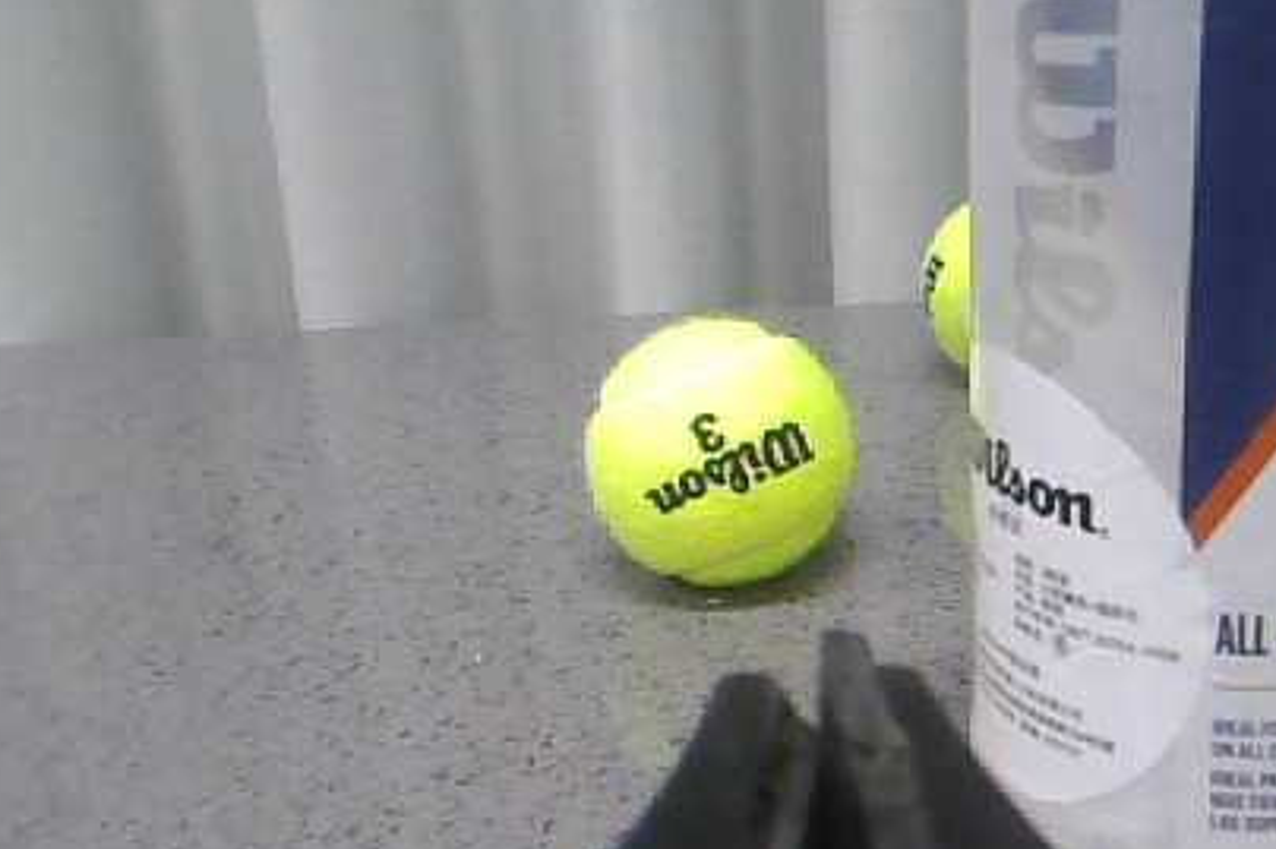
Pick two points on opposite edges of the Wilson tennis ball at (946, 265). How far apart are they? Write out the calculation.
Actual span ≈ 4.8 cm
Edge pixels: (944, 351), (948, 215)
Span in pixels = √((948 − 944)² + (351 − 215)²) = 136 px
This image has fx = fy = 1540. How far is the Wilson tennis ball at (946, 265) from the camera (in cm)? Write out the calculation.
Distance from the camera = focal length × actual span / span in pixels = 1540 × 4.8 / 136 = 54.4 cm
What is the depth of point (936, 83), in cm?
65.0
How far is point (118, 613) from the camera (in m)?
0.400
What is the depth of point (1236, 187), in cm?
19.1
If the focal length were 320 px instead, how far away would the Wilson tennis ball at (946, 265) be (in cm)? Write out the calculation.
Distance from the camera = focal length × actual span / span in pixels = 320 × 4.8 / 136 = 11.3 cm
